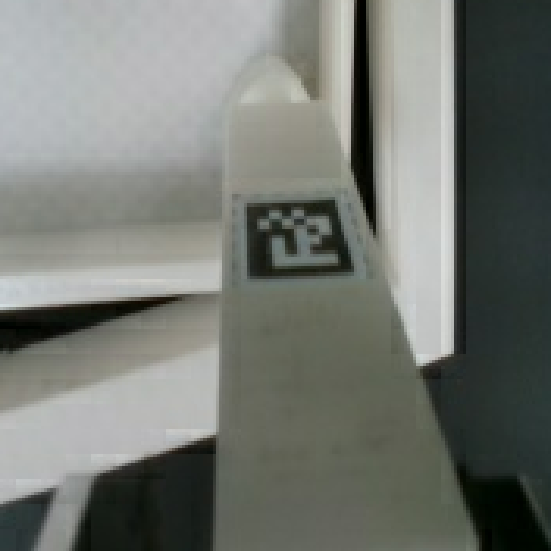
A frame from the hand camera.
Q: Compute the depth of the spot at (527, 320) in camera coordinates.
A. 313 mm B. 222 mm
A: B
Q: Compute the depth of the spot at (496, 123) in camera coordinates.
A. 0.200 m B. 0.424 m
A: A
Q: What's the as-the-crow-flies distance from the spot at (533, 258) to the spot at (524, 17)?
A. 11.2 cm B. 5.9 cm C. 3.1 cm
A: B
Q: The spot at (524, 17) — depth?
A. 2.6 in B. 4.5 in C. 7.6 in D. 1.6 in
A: C
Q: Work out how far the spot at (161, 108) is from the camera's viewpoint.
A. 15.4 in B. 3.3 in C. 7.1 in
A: C
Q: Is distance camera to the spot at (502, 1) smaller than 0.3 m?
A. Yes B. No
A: A
